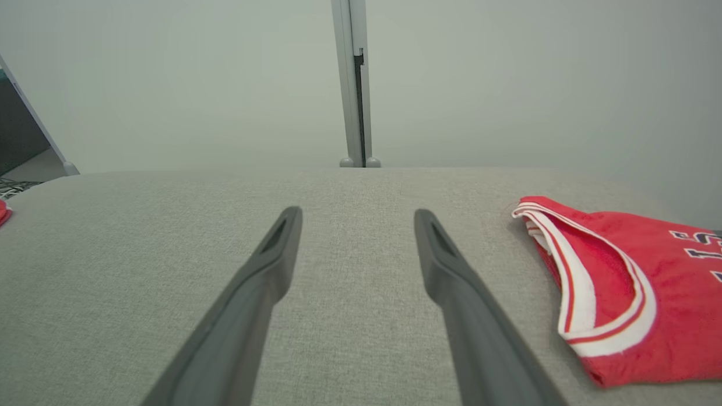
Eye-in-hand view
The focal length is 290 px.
The depth of the spot at pixel [450, 123] is 67 cm.
The scene depth at the jersey at [661, 297] is 20 cm.
From the lens, the spot at pixel [581, 362] is about 18 cm away.
The spot at pixel [145, 81] is at a depth of 72 cm.
Of the spot at pixel [166, 33] and the spot at pixel [620, 33], the one in front from the camera's view is the spot at pixel [620, 33].
